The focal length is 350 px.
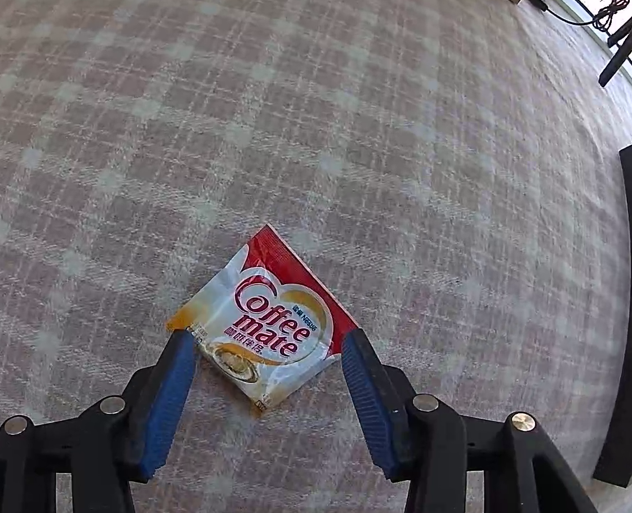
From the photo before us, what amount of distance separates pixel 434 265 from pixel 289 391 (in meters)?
0.092

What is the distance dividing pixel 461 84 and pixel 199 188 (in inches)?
7.08

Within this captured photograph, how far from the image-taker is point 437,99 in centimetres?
18.6

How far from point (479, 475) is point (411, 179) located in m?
0.177

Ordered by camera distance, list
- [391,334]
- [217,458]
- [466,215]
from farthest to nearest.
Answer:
1. [466,215]
2. [391,334]
3. [217,458]

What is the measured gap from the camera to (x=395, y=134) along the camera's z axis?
0.171 meters

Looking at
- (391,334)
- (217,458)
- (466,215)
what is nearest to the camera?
(217,458)

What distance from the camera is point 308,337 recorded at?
0.443 feet

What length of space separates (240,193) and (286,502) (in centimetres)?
14.3

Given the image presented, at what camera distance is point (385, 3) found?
0.191 m

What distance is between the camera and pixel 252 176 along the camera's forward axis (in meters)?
0.146

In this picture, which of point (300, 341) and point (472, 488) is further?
point (472, 488)

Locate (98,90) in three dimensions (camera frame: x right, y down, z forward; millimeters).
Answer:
(-104, -82, 130)

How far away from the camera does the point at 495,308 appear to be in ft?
0.576

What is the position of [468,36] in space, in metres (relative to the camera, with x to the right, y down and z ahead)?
(0.126, -0.167, 0.211)

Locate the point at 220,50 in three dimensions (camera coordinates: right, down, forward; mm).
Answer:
(-46, -107, 151)

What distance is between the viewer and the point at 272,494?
129mm

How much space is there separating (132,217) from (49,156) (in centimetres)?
5.5

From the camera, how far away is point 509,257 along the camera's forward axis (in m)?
0.184

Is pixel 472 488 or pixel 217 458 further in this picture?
pixel 472 488

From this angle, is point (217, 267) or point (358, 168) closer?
point (217, 267)

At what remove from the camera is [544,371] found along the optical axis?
184 mm

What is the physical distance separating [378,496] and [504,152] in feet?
0.703
